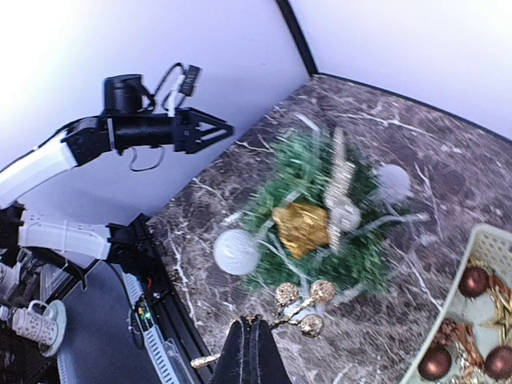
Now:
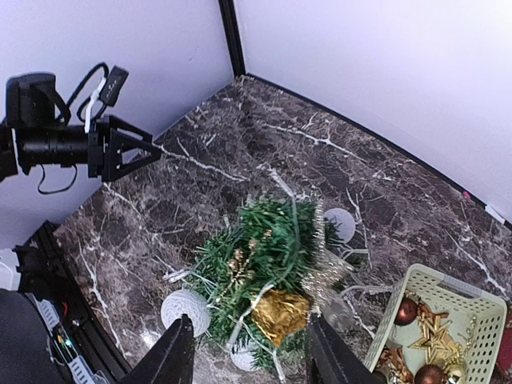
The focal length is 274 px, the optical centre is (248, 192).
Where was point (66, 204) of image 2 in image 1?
[159, 198]
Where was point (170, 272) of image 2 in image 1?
hidden
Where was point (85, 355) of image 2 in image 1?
[160, 324]
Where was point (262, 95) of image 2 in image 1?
[333, 89]
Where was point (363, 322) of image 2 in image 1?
[431, 296]
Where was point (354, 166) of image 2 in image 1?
[423, 141]
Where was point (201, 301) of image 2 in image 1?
[249, 236]
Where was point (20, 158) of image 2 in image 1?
[115, 141]
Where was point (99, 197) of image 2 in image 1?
[188, 189]
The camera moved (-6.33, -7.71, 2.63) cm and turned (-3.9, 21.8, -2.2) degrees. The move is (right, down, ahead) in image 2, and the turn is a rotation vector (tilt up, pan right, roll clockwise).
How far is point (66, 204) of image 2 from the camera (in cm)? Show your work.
In image 1: (159, 198)
Lens distortion: too large to triangulate
Depth ≈ 61.7 cm
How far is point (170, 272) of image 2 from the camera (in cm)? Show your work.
In image 1: hidden, so can't triangulate
Depth ≈ 48.3 cm
